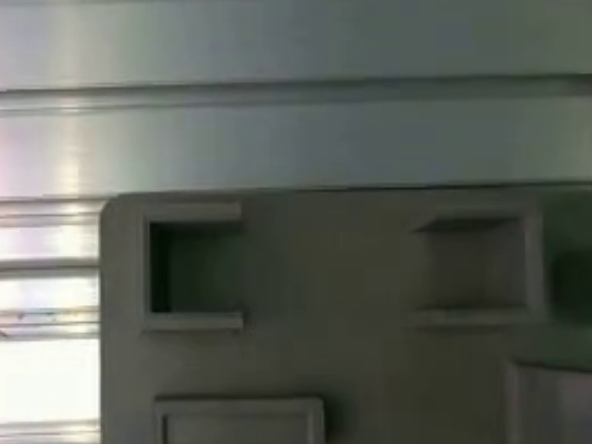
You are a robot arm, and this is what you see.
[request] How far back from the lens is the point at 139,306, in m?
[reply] Approximately 0.264 m.
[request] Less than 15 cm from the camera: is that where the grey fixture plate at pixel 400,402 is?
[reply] No.
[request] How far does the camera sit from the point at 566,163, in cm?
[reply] Approximately 33.0 cm.
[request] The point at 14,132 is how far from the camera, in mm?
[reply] Approximately 309 mm.
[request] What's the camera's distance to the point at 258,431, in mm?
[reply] Approximately 291 mm.
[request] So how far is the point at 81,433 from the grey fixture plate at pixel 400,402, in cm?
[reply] Approximately 11.2 cm.
